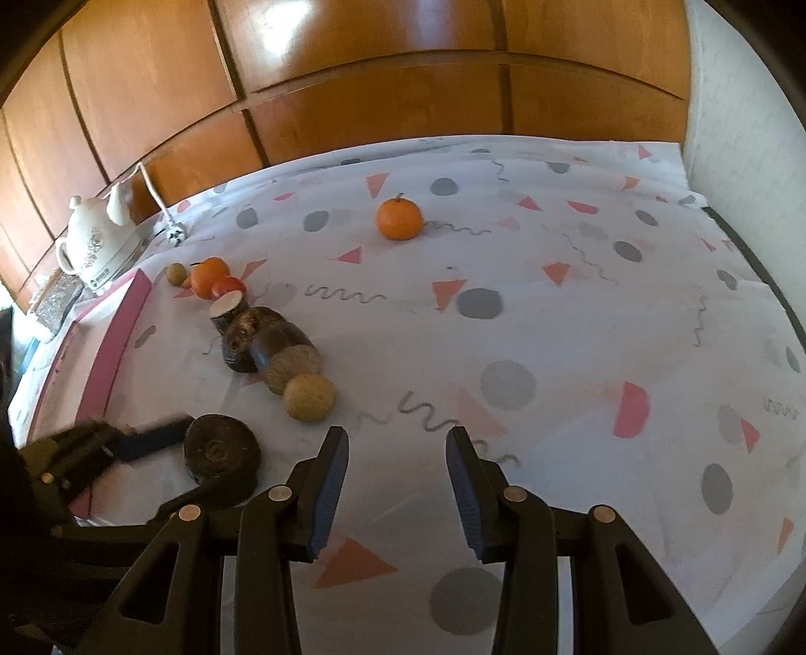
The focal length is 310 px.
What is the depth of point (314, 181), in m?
0.369
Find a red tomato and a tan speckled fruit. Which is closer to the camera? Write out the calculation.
Red tomato: pixel (225, 285), depth ≈ 22.2 cm
Tan speckled fruit: pixel (309, 396), depth ≈ 14.9 cm
Compare the depths: 14.9 < 22.2
Closer to the camera: tan speckled fruit
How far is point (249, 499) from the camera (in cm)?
13.2
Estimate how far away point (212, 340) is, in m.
0.214
